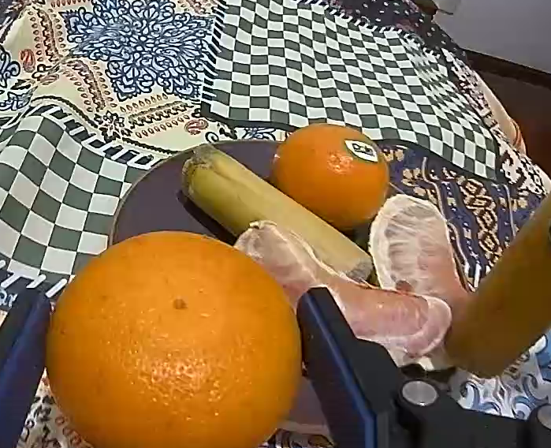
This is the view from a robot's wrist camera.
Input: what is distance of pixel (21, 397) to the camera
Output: 0.083 m
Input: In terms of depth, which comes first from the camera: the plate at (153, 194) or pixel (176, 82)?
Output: The plate at (153, 194)
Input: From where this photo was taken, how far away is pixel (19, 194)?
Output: 0.212 m
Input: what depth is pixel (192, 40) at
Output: 0.364 m
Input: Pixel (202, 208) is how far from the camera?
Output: 0.256 m
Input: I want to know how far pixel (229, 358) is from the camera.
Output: 0.098 m
